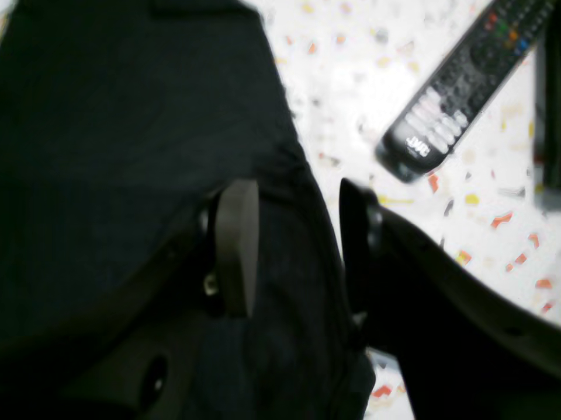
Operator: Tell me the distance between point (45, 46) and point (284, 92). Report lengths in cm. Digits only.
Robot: 16.7
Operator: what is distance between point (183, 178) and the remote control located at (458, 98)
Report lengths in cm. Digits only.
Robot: 19.9
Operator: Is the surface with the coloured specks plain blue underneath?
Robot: No, its background is white.
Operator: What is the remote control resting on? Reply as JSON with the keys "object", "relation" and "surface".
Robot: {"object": "remote control", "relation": "on", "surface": "white speckled surface"}
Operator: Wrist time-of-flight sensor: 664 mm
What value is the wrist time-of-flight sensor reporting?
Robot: The wrist time-of-flight sensor reports 664 mm.
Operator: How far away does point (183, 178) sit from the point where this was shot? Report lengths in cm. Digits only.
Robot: 22.7
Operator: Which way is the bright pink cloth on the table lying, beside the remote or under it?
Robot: The cloth is black, not pink, and lies beside the remote.
